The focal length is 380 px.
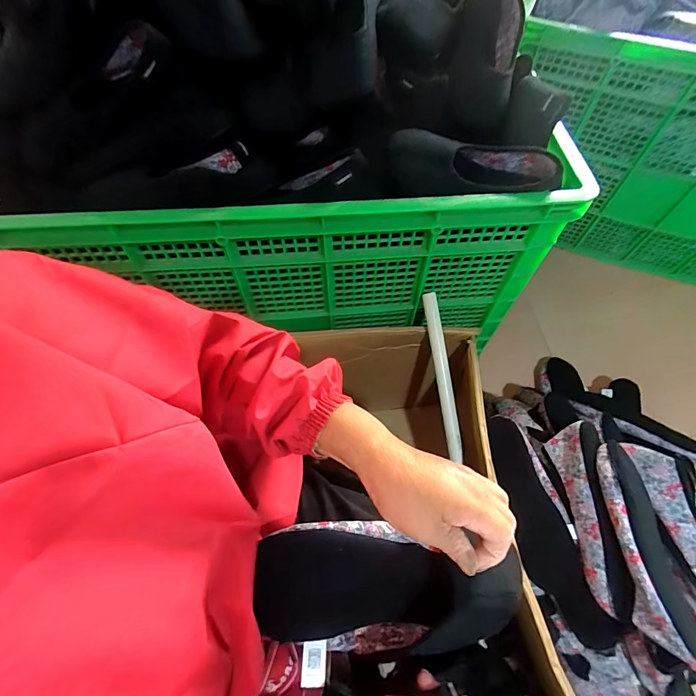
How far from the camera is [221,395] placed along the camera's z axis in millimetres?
345

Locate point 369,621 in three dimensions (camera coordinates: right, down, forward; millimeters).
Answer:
(20, 251, 349)

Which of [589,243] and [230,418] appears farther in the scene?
[589,243]

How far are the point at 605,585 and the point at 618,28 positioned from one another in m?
1.051

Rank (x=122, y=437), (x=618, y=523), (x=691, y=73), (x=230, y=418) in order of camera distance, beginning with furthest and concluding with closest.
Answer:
1. (x=691, y=73)
2. (x=618, y=523)
3. (x=230, y=418)
4. (x=122, y=437)

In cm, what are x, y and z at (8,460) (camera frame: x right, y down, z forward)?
(-15.9, 5.3, 17.7)

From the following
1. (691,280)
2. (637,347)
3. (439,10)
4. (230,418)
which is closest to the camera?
(230,418)

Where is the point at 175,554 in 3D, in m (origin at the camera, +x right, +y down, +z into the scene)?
(-0.124, 0.148, 0.272)

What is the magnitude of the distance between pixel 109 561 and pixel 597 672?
2.362 feet

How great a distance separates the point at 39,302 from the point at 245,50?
53.9 cm

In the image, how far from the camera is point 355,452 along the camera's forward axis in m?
0.310

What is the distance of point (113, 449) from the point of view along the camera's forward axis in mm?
213

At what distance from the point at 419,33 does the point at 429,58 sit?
0.129ft

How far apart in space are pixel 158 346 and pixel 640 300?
1249mm

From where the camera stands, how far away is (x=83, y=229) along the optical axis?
0.501 metres

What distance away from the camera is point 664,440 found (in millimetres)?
758

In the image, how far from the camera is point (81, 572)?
0.690 feet

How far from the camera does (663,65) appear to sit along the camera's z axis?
2.525ft

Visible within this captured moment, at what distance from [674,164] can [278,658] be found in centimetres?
120.8

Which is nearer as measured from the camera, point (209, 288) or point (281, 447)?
point (281, 447)

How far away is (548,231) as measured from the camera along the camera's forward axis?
55.9cm

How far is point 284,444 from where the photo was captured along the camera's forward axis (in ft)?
1.112

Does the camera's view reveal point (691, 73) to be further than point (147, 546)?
Yes
